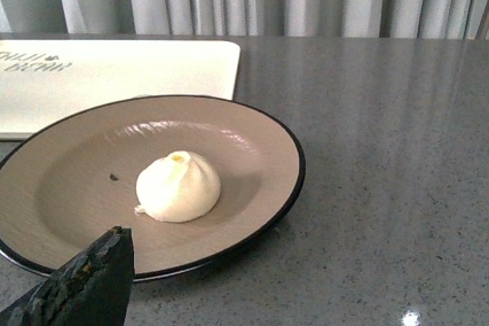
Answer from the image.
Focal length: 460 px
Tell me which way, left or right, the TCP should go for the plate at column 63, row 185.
The plate at column 63, row 185? left.
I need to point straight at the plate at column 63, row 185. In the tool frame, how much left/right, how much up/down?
It's 6.5 inches left and 5.2 inches down.
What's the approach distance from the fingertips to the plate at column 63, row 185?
About 7.9 inches, forward only.
